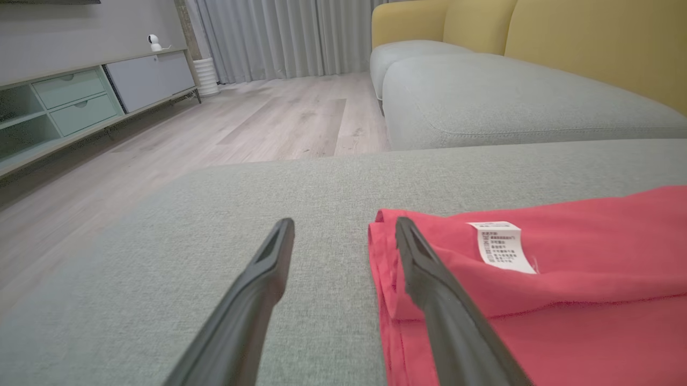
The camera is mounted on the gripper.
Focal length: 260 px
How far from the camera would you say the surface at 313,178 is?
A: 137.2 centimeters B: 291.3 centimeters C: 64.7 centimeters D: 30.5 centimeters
D
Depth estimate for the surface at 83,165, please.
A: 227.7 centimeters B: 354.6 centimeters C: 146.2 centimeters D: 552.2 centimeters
C
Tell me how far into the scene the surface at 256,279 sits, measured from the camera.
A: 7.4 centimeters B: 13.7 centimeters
A
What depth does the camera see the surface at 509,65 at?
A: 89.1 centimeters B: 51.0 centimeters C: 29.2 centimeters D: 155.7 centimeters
A
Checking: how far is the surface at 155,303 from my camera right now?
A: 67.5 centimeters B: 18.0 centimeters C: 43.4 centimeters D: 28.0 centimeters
B
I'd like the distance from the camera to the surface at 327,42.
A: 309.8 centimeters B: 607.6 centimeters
A
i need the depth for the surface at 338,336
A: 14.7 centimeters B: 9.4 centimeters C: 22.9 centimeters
A
